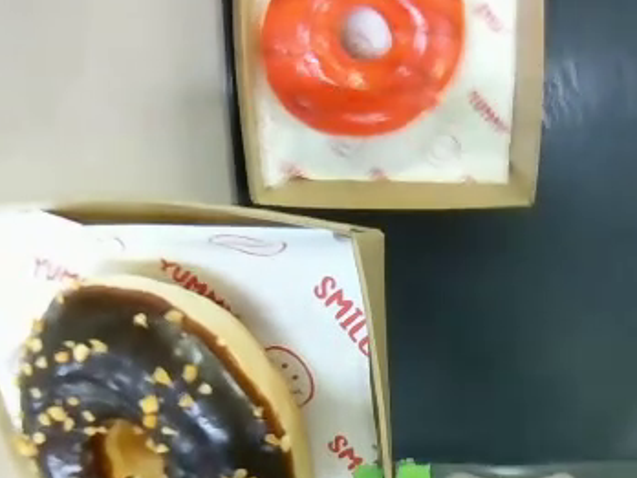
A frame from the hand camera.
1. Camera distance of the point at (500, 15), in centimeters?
About 28.8 centimeters.
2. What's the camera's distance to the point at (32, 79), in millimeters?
About 355 millimeters from the camera.
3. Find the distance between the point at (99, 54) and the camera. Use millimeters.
Around 342 millimeters.
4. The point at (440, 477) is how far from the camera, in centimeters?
Estimated at 37.1 centimeters.
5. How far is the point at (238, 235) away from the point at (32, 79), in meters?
Somewhere around 0.279 meters.
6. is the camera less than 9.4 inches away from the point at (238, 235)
yes
